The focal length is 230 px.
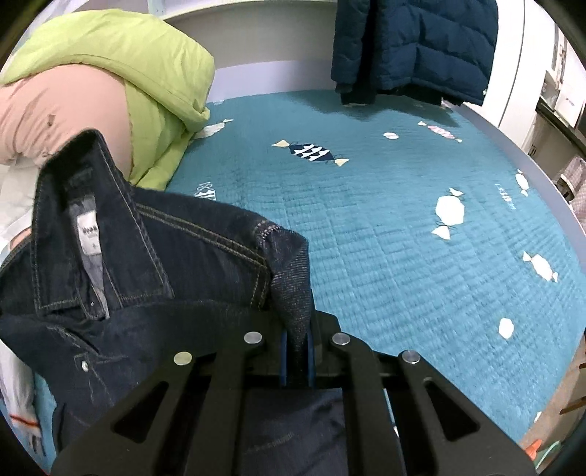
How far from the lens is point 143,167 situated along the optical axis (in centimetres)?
35.2

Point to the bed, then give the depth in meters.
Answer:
[385,227], 0.349 meters

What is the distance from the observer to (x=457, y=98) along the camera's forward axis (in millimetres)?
530

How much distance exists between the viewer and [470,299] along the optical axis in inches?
10.28

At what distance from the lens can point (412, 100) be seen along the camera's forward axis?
0.760 metres

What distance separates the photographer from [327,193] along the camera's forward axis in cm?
39.6

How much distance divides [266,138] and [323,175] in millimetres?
198

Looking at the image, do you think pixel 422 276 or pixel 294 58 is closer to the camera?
pixel 422 276

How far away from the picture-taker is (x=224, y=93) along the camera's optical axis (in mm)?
704

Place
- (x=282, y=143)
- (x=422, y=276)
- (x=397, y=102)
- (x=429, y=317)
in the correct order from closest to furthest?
1. (x=429, y=317)
2. (x=422, y=276)
3. (x=282, y=143)
4. (x=397, y=102)

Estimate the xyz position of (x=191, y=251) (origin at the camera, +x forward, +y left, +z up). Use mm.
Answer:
(149, 72, -10)

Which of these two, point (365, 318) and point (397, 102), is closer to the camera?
point (365, 318)

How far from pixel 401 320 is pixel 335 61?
62.9cm

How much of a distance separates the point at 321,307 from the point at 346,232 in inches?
5.07

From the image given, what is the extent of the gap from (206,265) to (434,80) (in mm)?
791

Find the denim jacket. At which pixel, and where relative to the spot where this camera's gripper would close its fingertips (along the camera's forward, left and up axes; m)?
[147, 256], offset (0.019, 0.114, 0.022)

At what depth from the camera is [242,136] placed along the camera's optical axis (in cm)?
53.6

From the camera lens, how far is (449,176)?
17.26 inches

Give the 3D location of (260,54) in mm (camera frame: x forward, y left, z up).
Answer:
(607, 117, 666)
